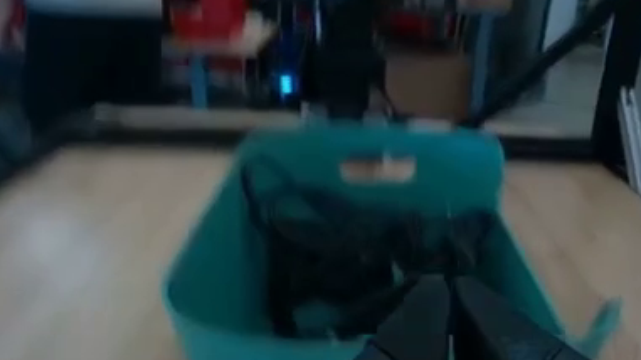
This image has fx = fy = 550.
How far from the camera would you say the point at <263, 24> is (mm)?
About 2735 mm.
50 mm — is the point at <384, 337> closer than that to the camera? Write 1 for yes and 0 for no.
0
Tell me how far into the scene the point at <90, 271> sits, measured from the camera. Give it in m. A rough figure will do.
Maybe 0.47 m.
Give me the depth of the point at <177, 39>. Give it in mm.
Looks like 2263 mm.
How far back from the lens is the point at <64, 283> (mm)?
Roughly 455 mm from the viewpoint.
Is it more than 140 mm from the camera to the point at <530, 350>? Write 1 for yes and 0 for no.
0
